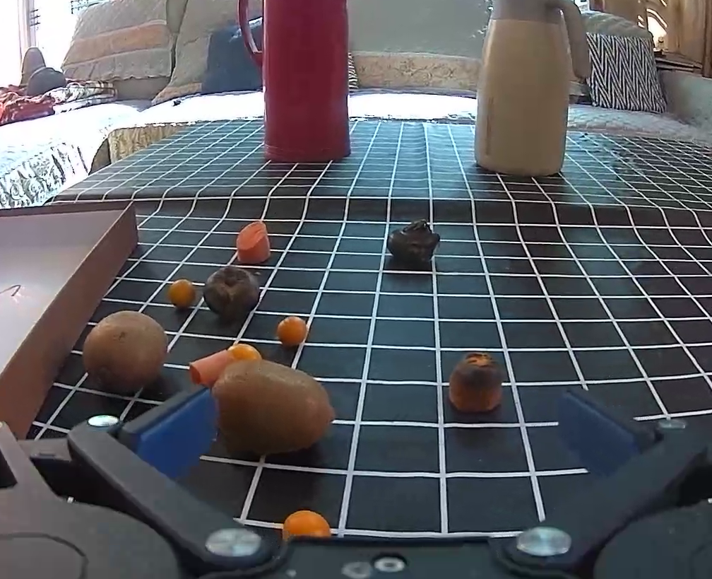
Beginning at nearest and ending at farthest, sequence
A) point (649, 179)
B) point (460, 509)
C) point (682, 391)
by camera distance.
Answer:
1. point (460, 509)
2. point (682, 391)
3. point (649, 179)

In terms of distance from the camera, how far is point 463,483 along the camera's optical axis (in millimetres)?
235

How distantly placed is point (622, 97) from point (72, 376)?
2.06m

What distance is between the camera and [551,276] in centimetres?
42.4

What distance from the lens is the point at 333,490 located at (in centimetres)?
23.4

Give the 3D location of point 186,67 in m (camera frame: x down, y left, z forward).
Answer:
(-0.923, 0.731, 2.001)

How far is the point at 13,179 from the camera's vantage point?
3.958ft

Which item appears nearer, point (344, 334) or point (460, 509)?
point (460, 509)

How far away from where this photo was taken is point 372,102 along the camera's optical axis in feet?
5.28

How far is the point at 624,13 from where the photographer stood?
6.588ft

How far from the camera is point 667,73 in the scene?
178.8 centimetres

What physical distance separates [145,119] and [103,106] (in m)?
0.41

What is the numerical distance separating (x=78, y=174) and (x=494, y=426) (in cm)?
161.6

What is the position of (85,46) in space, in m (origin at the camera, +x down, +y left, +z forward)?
(-1.144, 1.325, 2.098)

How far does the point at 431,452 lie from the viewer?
255 millimetres

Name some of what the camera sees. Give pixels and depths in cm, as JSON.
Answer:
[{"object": "red thermos", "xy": [306, 33], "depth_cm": 64.3}, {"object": "kumquat", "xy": [306, 522], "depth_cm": 19.7}, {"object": "kiwi", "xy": [270, 406], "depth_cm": 23.9}, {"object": "cream jug", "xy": [522, 78], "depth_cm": 58.6}]

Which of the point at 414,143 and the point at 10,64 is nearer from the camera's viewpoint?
the point at 414,143

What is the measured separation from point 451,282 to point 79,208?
14.44 inches
